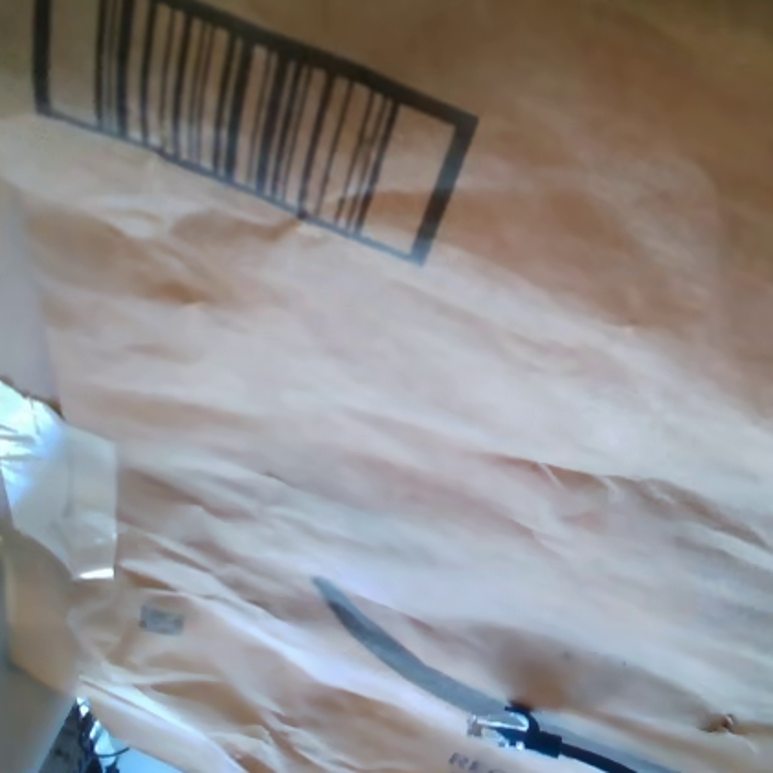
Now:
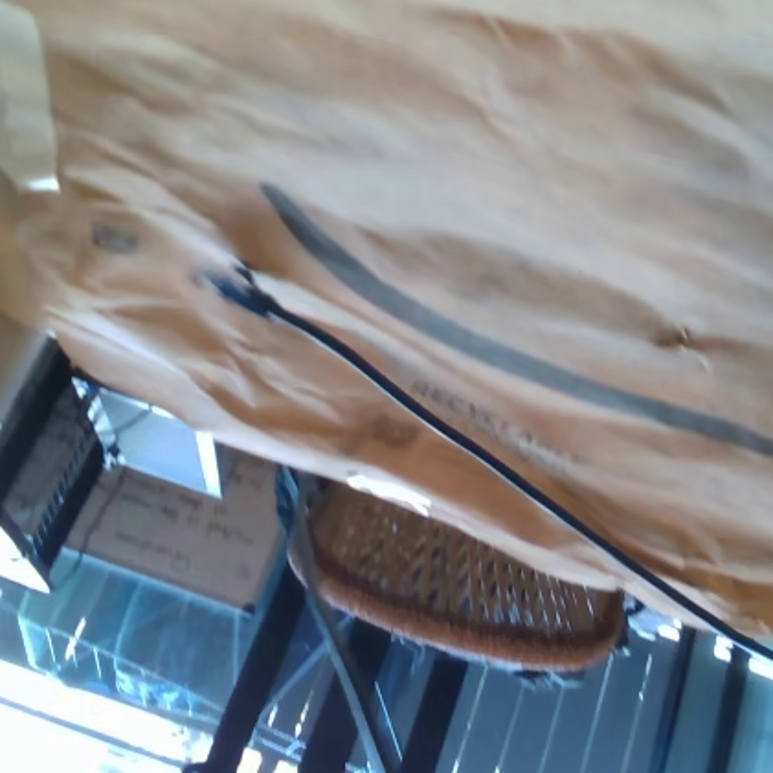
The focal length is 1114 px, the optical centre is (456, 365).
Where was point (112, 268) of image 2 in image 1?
[156, 648]
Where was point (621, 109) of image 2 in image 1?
[664, 537]
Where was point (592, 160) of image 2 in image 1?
[636, 574]
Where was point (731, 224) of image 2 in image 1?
out of view
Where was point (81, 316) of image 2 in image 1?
[119, 689]
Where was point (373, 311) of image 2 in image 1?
[414, 688]
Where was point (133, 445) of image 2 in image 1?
[131, 769]
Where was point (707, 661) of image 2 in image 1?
out of view
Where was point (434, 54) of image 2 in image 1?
[488, 487]
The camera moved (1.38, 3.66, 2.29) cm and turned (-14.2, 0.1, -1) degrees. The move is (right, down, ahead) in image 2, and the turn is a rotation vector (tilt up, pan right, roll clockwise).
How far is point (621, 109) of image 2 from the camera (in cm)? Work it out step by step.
Match in image 1: (664, 537)
Lens distortion: small
With the camera's turn undone = (664, 537) rotated by (14.2, -0.1, 1) degrees = (660, 263)
Parallax in y = 263 - 109 = 154 px
Pixels from centre = 263 - 365 = -102 px
Depth = (focal length * move down - pixels from centre * move ahead) / parallax = (1114 * 3.66 - (-102) * 2.29) / 154 = (4077.24 - (-233.58)) / 154 = 4310.82 / 154 = 28.0 cm
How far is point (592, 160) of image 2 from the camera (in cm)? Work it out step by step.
Match in image 1: (636, 574)
Lens distortion: small
With the camera's turn undone = (636, 574) rotated by (14.2, -0.1, 1) degrees = (630, 298)
Parallax in y = 298 - 160 = 138 px
Pixels from centre = 298 - 365 = -67 px
Depth = (focal length * move down - pixels from centre * move ahead) / parallax = (1114 * 3.66 - (-67) * 2.29) / 138 = (4077.24 - (-153.43)) / 138 = 4230.67 / 138 = 30.7 cm
